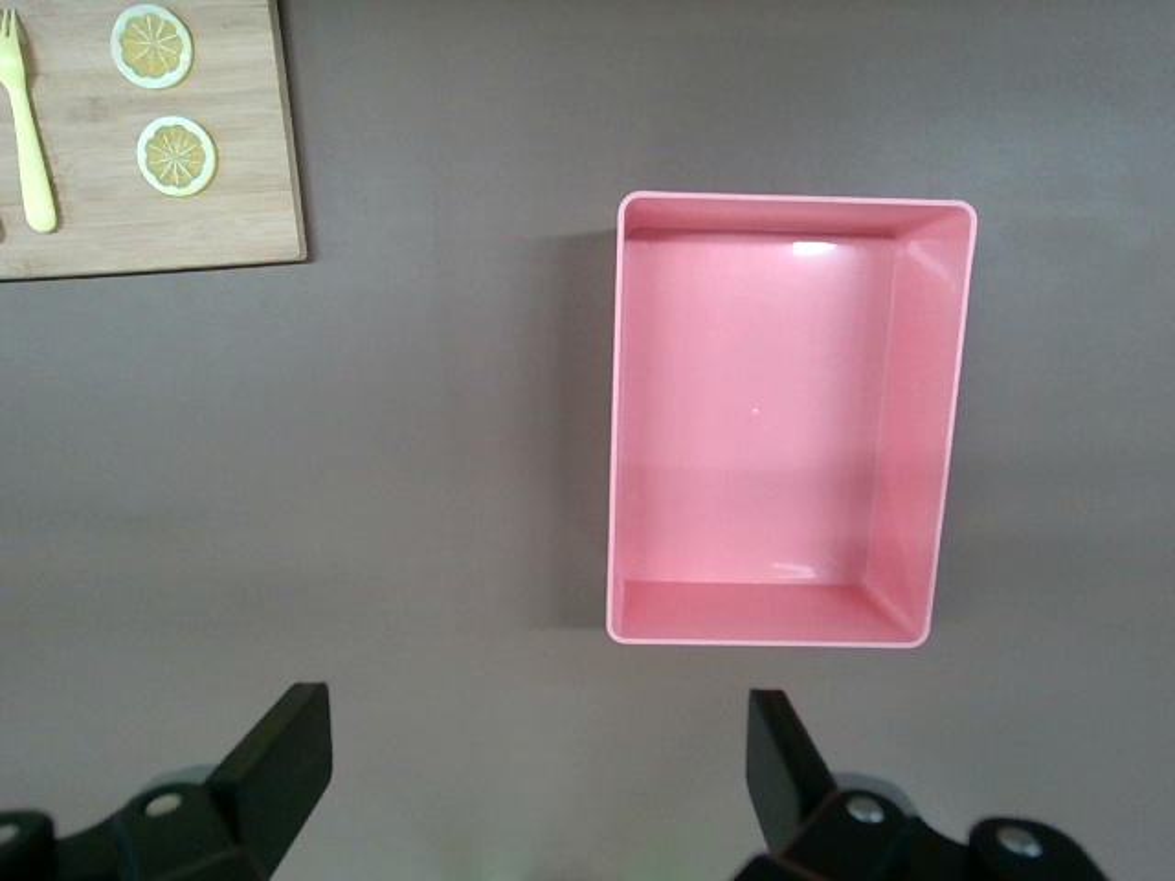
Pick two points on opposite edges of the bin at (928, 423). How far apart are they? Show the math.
Physical size ≈ 25.5 cm
Opposite edges: (614, 416), (952, 427)
Size in pixels = √((952 − 614)² + (427 − 416)²) = 338 px
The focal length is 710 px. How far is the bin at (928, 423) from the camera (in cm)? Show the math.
Distance from the camera = focal length × physical size ÷ size in pixels = 710 × 25.5 ÷ 338 = 53.6 cm
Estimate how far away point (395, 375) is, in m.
0.59
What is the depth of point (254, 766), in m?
0.12
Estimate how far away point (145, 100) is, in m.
0.54
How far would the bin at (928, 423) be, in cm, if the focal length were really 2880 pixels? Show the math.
Distance from the camera = focal length × physical size ÷ size in pixels = 2880 × 25.5 ÷ 338 = 217.3 cm
